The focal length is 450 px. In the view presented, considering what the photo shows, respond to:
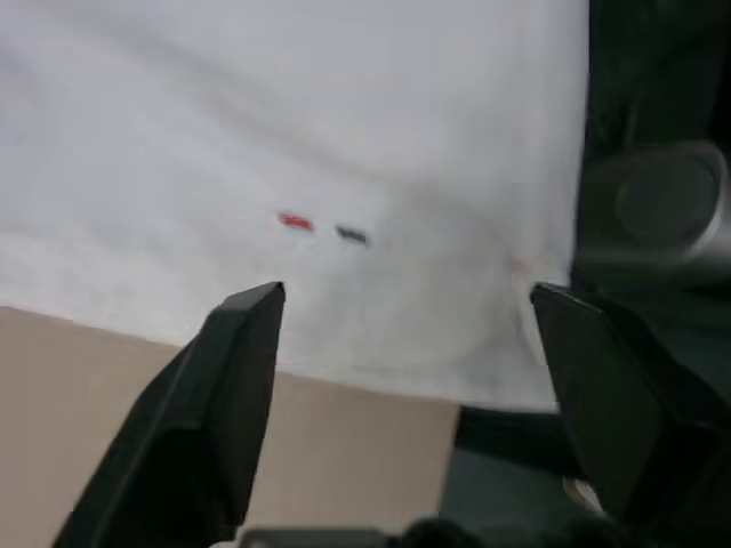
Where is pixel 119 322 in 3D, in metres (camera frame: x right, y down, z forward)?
(-0.101, 0.020, 0.184)

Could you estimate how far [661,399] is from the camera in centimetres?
6.2

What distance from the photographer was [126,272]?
0.18m

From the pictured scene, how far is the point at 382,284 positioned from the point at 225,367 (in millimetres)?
103

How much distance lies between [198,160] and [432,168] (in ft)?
0.31

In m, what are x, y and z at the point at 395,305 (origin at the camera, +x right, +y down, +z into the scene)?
(0.011, 0.011, 0.164)

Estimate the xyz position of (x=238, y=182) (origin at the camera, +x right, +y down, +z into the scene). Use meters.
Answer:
(-0.050, -0.037, 0.178)

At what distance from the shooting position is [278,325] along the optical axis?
0.10m

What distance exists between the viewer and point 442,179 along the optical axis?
0.16 meters

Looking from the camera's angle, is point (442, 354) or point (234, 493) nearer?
point (234, 493)

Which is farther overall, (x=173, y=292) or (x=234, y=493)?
(x=173, y=292)

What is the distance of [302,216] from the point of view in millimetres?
173

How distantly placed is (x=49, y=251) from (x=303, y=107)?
0.401ft

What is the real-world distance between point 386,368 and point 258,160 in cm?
9.4

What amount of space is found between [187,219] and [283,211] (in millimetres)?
40

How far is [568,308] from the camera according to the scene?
8.9 cm

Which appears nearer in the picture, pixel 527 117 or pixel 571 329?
pixel 571 329

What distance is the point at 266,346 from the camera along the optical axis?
0.09 meters

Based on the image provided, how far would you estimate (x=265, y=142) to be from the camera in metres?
0.18

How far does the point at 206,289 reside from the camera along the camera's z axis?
0.18 m

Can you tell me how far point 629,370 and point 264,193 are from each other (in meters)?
0.14
